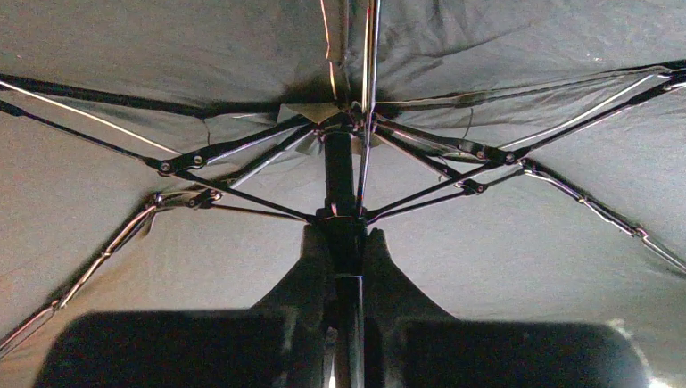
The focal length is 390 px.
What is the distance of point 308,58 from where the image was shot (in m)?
0.15

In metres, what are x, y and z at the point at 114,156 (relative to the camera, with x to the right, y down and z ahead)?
(-0.107, -0.018, 0.183)

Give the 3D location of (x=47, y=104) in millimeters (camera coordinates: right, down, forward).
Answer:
(-123, -37, 163)

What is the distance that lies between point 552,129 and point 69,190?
0.24 meters

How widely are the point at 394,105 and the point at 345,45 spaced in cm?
3.7

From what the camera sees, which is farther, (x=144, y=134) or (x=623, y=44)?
(x=144, y=134)

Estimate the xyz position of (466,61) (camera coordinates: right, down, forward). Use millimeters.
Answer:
(50, -53, 154)

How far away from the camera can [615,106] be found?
17.6cm

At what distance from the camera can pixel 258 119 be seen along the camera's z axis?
17.3 centimetres

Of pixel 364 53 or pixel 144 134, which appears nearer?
pixel 364 53

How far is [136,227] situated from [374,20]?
0.17 metres

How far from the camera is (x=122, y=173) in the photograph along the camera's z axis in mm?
190

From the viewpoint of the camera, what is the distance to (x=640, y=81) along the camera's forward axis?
0.541 ft

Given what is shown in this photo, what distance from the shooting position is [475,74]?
15.9cm

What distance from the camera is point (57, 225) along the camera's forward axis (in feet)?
0.68

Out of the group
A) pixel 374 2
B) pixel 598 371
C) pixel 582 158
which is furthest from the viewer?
pixel 582 158

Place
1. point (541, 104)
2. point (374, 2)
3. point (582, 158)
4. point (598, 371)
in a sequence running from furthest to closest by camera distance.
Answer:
point (582, 158)
point (541, 104)
point (374, 2)
point (598, 371)

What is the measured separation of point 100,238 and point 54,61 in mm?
102

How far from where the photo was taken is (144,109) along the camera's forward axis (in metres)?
0.17

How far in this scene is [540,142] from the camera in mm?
191

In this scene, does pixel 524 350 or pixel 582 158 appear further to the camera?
pixel 582 158

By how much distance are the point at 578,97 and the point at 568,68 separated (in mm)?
20

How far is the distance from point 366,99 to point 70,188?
153 mm
